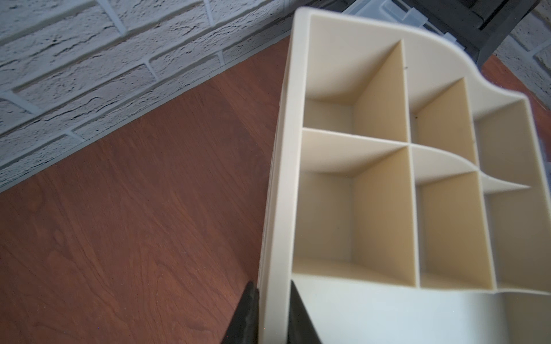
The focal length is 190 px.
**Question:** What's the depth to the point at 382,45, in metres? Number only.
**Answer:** 0.102

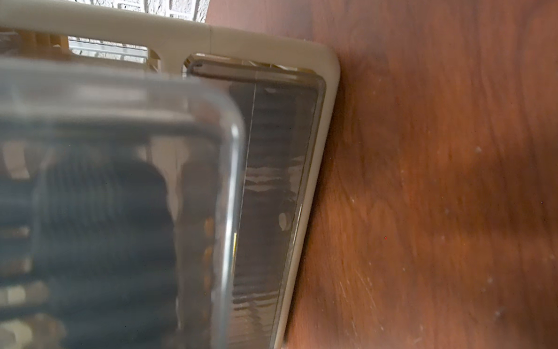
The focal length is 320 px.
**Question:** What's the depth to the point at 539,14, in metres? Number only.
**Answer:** 0.081

